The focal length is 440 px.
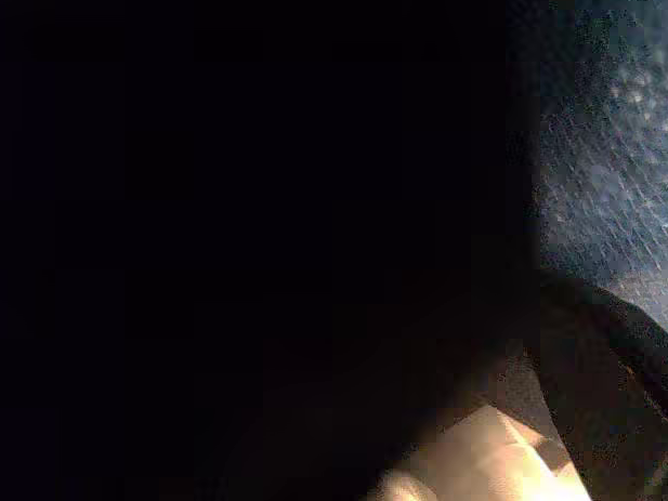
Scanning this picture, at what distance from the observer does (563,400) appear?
0.081 meters

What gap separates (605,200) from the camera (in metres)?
0.126

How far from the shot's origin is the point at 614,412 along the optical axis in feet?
0.225

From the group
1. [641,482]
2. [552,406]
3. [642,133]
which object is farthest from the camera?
[642,133]

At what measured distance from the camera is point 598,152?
0.397 feet

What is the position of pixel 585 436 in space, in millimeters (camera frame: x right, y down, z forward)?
(43, 32, 76)

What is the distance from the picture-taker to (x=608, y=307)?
8.7cm

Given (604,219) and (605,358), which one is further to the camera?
(604,219)

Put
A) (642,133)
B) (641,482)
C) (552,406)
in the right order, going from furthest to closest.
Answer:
(642,133) > (552,406) > (641,482)

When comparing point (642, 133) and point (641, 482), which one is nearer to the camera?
point (641, 482)

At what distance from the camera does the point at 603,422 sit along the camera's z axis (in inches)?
2.80

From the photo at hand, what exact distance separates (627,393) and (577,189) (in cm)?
7.9

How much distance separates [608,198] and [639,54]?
4.1 cm

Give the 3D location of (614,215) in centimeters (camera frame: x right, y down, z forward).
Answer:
(7.0, -0.9, 11.0)

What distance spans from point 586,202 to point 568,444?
77mm

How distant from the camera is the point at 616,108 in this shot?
4.42 inches

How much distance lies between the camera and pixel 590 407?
74mm

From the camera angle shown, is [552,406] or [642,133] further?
[642,133]

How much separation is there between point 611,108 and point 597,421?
0.268 feet

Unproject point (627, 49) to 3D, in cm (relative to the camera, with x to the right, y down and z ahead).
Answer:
(6.7, -4.6, 10.0)

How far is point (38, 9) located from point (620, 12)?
0.133 metres

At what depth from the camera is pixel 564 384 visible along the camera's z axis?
0.080 meters
